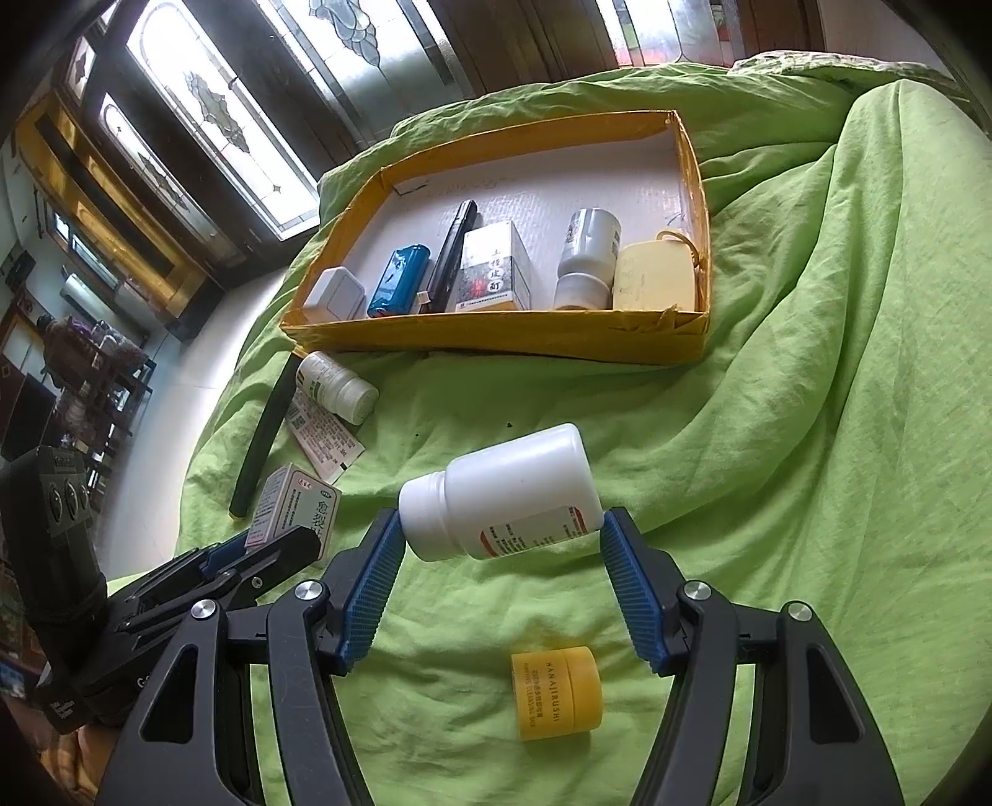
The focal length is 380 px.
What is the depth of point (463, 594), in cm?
16.7
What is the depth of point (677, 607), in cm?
6.9
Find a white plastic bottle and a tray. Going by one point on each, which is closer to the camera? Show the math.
White plastic bottle: at (506, 500), depth ≈ 10.1 cm
Tray: at (496, 329), depth ≈ 19.7 cm
Comparison: 10.1 < 19.7
Closer: white plastic bottle
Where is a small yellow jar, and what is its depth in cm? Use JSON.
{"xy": [557, 692], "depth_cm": 11.2}
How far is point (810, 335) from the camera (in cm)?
13.3
